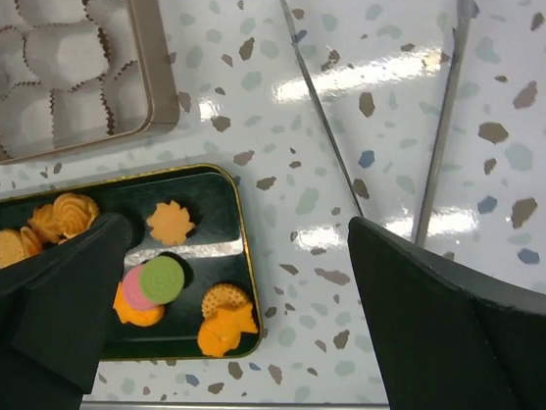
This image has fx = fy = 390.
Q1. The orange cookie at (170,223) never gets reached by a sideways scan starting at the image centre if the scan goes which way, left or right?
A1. right

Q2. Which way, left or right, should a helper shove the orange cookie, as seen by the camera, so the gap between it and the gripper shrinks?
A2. right

